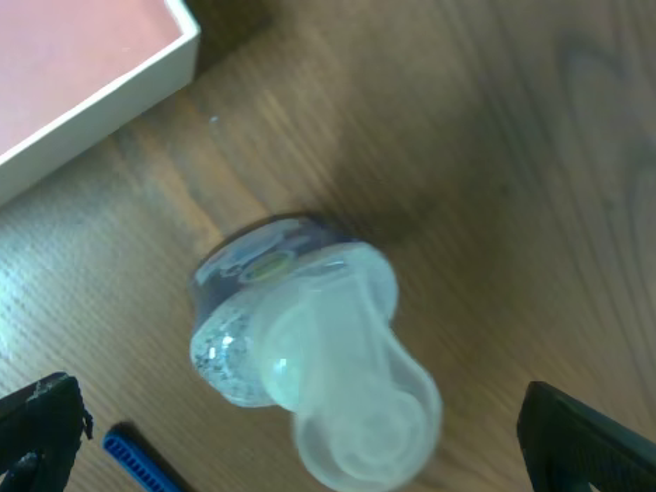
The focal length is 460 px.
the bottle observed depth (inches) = 5
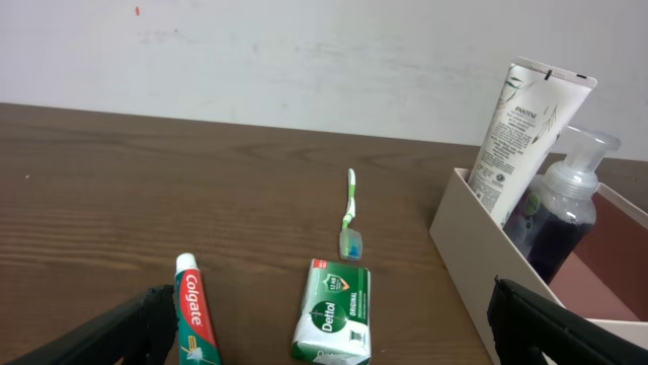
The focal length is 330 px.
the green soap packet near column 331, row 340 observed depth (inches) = 9
